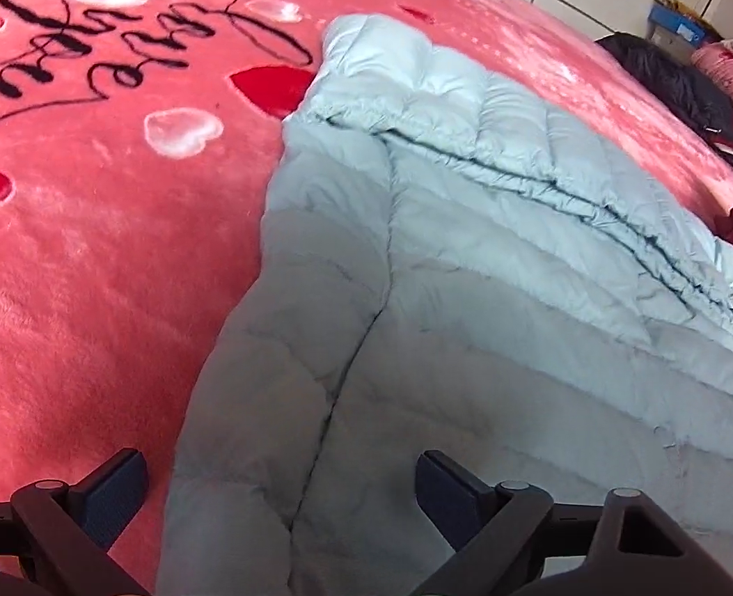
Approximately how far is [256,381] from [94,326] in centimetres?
5.4

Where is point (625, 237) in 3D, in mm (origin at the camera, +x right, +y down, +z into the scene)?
(137, -34, 247)

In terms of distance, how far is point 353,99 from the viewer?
8.83 inches

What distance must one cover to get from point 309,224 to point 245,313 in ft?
0.153

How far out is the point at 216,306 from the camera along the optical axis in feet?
0.509

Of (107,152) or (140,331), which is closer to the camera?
(140,331)

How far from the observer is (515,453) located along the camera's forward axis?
139 mm

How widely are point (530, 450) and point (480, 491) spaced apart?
4.9 centimetres

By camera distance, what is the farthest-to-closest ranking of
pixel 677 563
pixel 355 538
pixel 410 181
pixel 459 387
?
pixel 410 181
pixel 459 387
pixel 355 538
pixel 677 563

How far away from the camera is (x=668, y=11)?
183.2 cm

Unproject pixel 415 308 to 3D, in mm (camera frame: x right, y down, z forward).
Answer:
(16, 3, 163)

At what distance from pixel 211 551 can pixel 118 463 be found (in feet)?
0.098

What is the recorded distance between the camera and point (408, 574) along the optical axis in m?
0.112

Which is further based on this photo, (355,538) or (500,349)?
(500,349)

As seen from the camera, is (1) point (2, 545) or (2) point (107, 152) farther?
(2) point (107, 152)

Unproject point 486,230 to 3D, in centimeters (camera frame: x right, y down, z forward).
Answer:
(4.9, -2.8, 20.4)

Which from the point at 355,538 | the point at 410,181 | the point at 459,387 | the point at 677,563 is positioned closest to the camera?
the point at 677,563

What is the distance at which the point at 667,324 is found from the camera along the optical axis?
0.226 metres

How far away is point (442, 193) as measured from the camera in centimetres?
21.7

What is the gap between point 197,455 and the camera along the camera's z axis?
0.108m

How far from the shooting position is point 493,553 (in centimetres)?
7.3

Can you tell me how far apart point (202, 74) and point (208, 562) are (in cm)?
24.4
